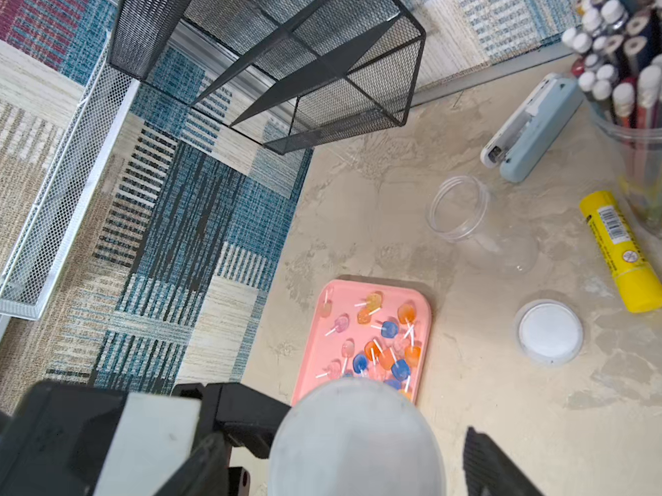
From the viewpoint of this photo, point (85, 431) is 9.2 centimeters away.
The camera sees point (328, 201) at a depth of 66.4 centimeters.
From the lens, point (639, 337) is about 25.2 centimeters away.
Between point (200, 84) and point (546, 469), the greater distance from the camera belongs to point (200, 84).
